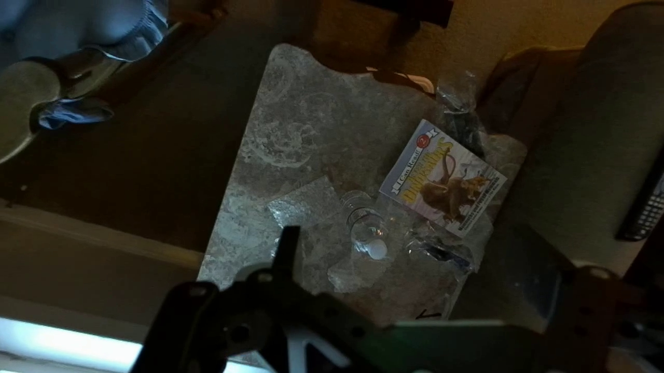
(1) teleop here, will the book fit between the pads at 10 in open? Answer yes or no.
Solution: yes
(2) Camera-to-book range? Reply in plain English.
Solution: Looks like 28.7 in.
